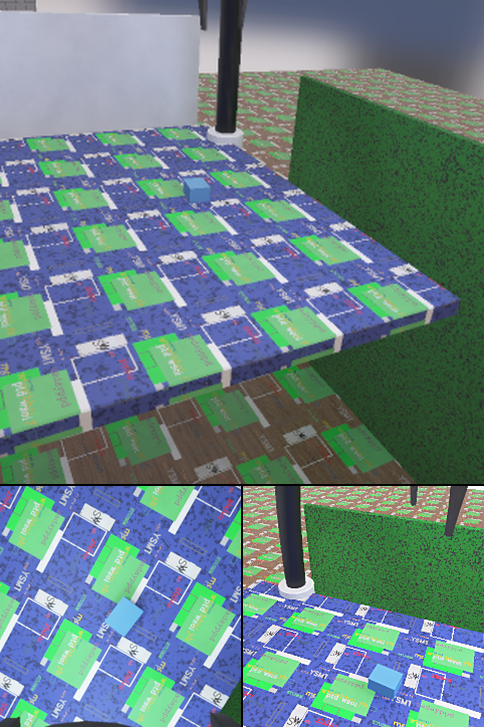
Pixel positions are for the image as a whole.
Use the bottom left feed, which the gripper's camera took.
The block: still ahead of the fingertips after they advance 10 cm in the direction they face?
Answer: yes
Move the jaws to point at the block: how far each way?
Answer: right 0.0 cm and up 4.5 cm
